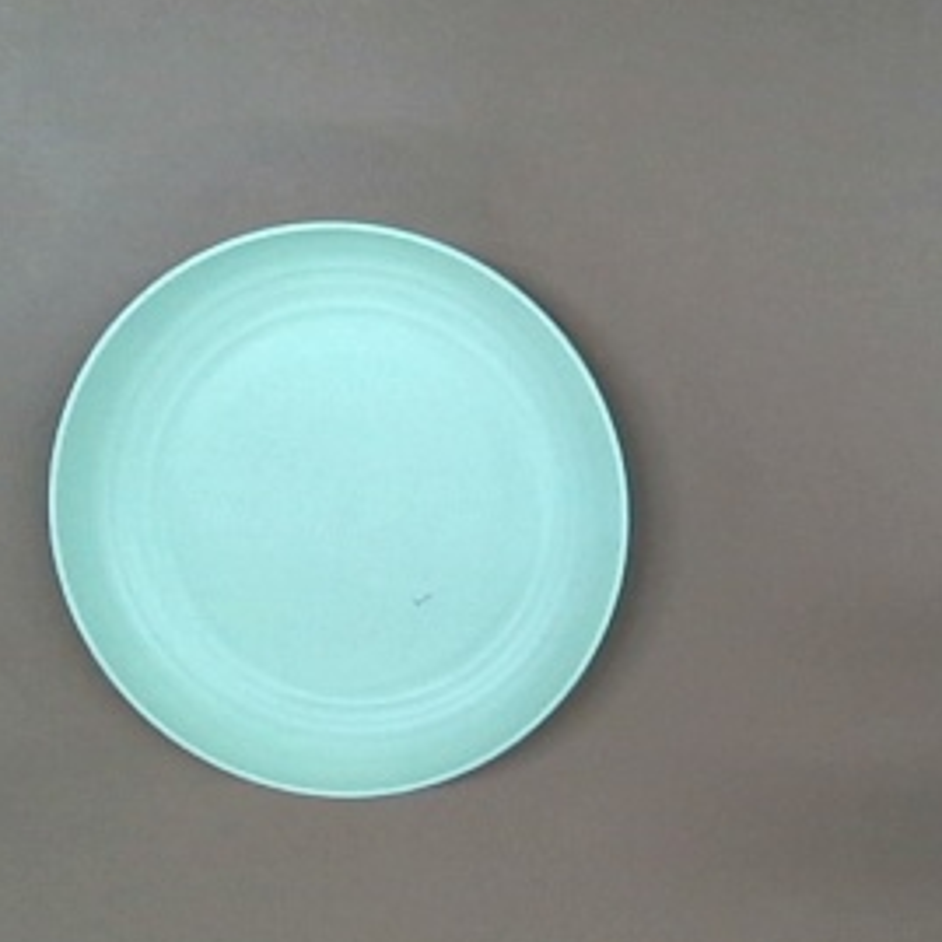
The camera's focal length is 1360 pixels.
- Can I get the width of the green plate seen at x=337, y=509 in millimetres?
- 226 mm
